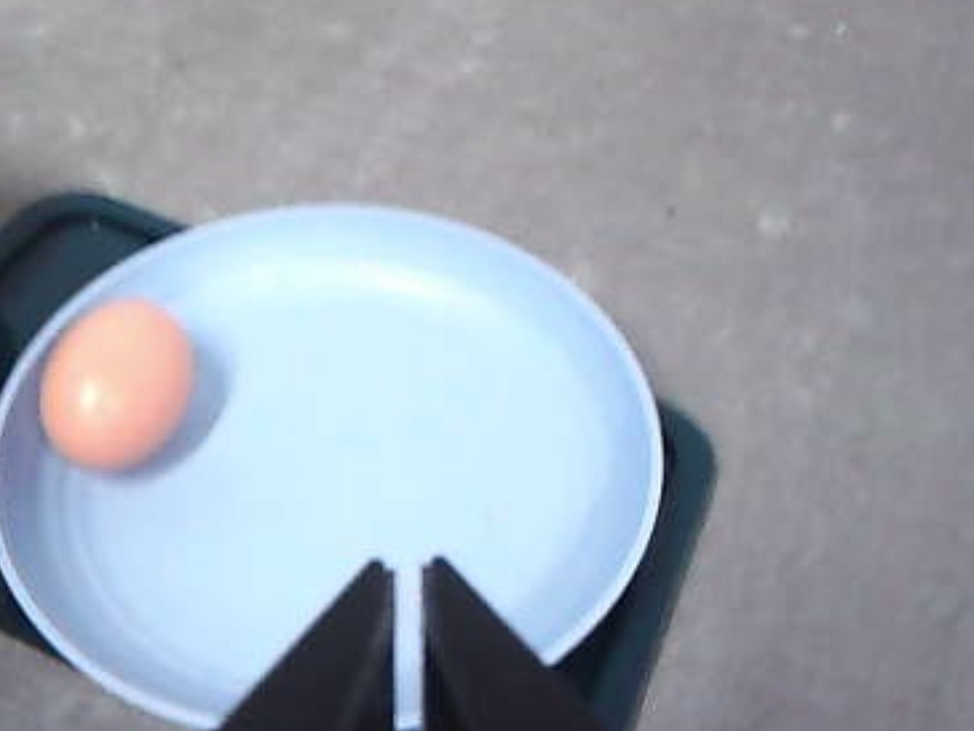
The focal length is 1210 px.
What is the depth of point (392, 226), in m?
0.42
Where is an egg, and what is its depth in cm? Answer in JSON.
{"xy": [121, 373], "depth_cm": 35.8}
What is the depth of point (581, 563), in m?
0.35
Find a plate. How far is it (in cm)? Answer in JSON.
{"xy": [413, 400], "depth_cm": 39.7}
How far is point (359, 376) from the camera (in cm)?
40.4
